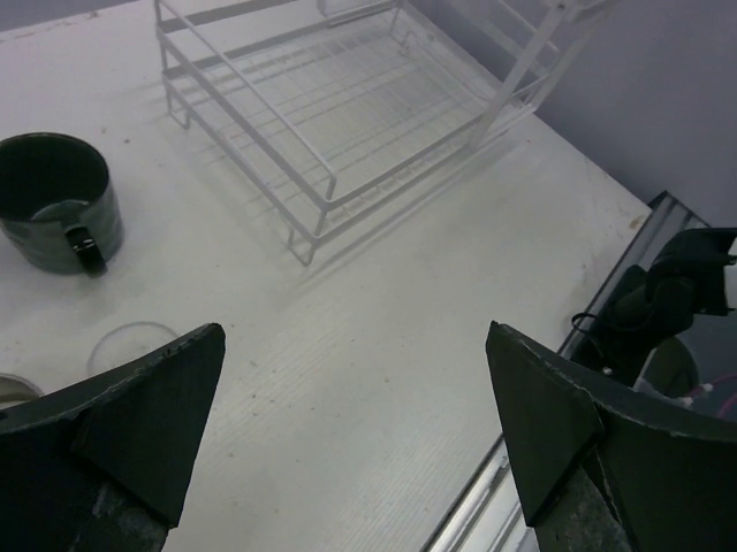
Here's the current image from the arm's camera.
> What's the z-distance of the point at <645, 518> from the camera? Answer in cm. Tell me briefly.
Estimated at 6.8cm.
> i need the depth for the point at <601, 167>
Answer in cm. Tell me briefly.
Maybe 74.1cm.
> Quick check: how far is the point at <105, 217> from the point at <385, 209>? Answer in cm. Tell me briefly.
Best guess: 28.9cm.
